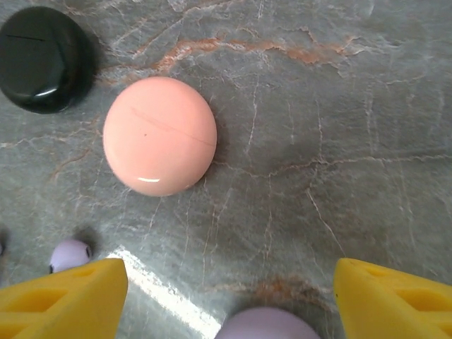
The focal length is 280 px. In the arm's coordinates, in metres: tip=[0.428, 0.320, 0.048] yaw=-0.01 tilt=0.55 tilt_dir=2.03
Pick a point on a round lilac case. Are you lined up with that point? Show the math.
Round lilac case: pixel (261, 323)
Spot straight below the gripper: (246, 250)
Offset right in the picture ≈ 0.008 m
Offset up in the picture ≈ -0.024 m
Picture right, in the arm's axes = (cos(yaw), sin(yaw)) = (cos(-0.01), sin(-0.01)) = (1.000, -0.010)
Picture up, in the arm's axes = (-sin(yaw), cos(yaw)) = (0.010, 1.000)
Move = offset right * picture right + offset up * picture up = 0.008 * (1.000, -0.010) + (-0.024) * (0.010, 1.000) = (0.008, -0.024) m
Goal = tip + move = (0.428, 0.320) + (0.008, -0.024) = (0.436, 0.296) m
Length of the move = sqrt(0.008^2 + (-0.024)^2) = 0.025 m
Lined up (within 0.02 m)? 0.025 >= 0.02, so no
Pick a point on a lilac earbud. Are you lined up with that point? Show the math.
Lilac earbud: pixel (73, 253)
Spot straight below the gripper: (246, 250)
Offset right in the picture ≈ -0.082 m
Offset up in the picture ≈ -0.005 m
Picture right, in the arm's axes = (cos(yaw), sin(yaw)) = (cos(-0.01), sin(-0.01)) = (1.000, -0.010)
Picture up, in the arm's axes = (-sin(yaw), cos(yaw)) = (0.010, 1.000)
Move = offset right * picture right + offset up * picture up = -0.082 * (1.000, -0.010) + (-0.005) * (0.010, 1.000) = (-0.082, -0.004) m
Goal = tip + move = (0.428, 0.320) + (-0.082, -0.004) = (0.346, 0.316) m
Length of the move = sqrt((-0.082)^2 + (-0.004)^2) = 0.082 m
Lined up (within 0.02 m)? 0.082 >= 0.02, so no
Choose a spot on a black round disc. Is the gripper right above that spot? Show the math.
Black round disc: pixel (47, 60)
Spot straight below the gripper: (246, 250)
Offset right in the picture ≈ -0.086 m
Offset up in the picture ≈ 0.084 m
Picture right, in the arm's axes = (cos(yaw), sin(yaw)) = (cos(-0.01), sin(-0.01)) = (1.000, -0.010)
Picture up, in the arm's axes = (-sin(yaw), cos(yaw)) = (0.010, 1.000)
Move = offset right * picture right + offset up * picture up = -0.086 * (1.000, -0.010) + 0.084 * (0.010, 1.000) = (-0.085, 0.085) m
Goal = tip + move = (0.428, 0.320) + (-0.085, 0.085) = (0.343, 0.405) m
Length of the move = sqrt((-0.085)^2 + 0.085^2) = 0.120 m
Lined up (within 0.02 m)? 0.120 >= 0.02, so no
